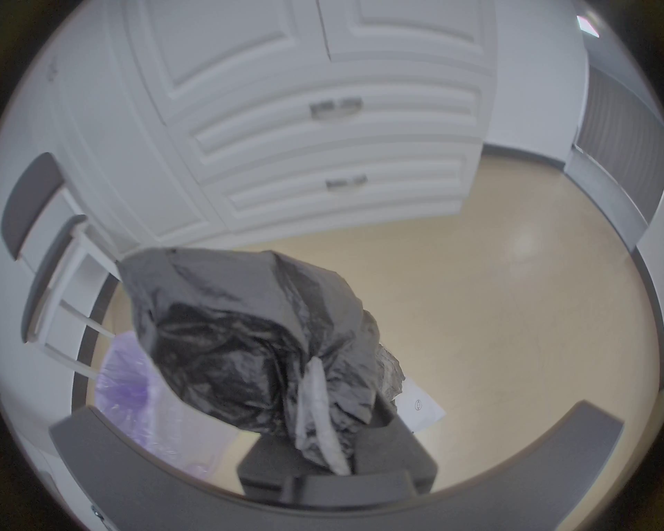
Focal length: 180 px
Q1. How far is the spot at pixel (267, 159) from where the picture was taken? [cm] Digits only.
A1. 38.0

Q2. How far is the spot at pixel (457, 183) from where the picture was taken? [cm] Digits only.
A2. 44.4

Q3. Depth reading at the spot at pixel (409, 156)? [cm] Digits only.
A3. 38.9

Q4. For this image, determine the depth of the spot at pixel (403, 316). [cm] Digits only.
A4. 38.5

Q5. distance camera the spot at pixel (201, 148)
[cm] Digits only.
A5. 32.5

Q6. how far is the spot at pixel (294, 156) from the spot at pixel (201, 148) in real life
[cm] Digits only.
A6. 23.6

